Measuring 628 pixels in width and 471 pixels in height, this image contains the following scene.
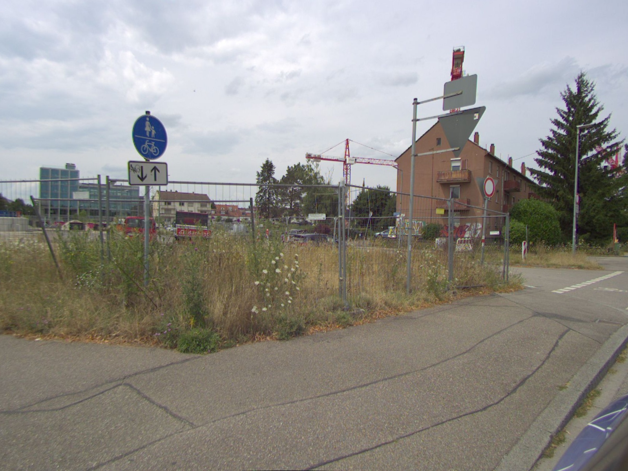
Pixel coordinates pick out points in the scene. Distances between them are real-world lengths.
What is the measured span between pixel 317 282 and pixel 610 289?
9.82 meters

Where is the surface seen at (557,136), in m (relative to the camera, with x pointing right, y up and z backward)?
(27.65, 10.82, -46.27)

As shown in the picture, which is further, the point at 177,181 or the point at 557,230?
the point at 557,230

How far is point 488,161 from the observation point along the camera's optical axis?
134 ft

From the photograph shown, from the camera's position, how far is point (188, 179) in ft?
18.9

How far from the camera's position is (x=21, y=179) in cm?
570

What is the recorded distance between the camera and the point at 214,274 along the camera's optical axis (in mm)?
5471

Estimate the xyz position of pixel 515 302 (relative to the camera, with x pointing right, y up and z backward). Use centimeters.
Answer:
(385, -124, -775)

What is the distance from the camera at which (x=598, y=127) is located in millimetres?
44105

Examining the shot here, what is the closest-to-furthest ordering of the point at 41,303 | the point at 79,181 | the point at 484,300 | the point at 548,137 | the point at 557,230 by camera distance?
the point at 41,303, the point at 79,181, the point at 484,300, the point at 557,230, the point at 548,137

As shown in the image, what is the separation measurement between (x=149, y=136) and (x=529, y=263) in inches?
804

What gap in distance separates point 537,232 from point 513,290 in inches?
1400

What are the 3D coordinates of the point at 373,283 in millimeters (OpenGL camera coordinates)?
(1043, -826, -7024)

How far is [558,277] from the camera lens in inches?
593

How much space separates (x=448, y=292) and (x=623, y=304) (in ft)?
14.7

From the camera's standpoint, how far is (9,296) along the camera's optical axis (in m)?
5.06

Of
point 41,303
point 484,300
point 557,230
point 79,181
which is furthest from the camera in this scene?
point 557,230

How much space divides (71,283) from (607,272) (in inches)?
780

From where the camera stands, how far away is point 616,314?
766cm

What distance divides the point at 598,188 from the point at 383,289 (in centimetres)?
4719

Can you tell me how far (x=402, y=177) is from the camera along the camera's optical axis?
4546cm

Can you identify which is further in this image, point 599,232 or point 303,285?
point 599,232

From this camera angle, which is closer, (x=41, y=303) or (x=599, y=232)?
(x=41, y=303)
